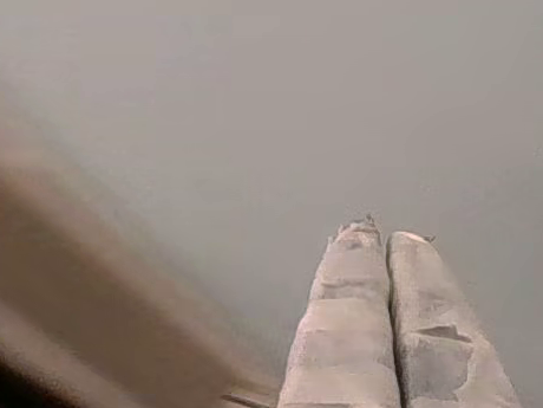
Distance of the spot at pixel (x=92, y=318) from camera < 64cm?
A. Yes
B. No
B

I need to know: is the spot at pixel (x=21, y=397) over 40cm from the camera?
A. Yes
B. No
A

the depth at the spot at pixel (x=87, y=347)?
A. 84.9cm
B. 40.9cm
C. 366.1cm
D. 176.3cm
A

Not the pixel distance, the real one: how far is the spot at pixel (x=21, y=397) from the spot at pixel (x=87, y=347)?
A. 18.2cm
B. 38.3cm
A

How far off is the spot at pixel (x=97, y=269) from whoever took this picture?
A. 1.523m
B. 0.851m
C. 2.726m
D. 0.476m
B

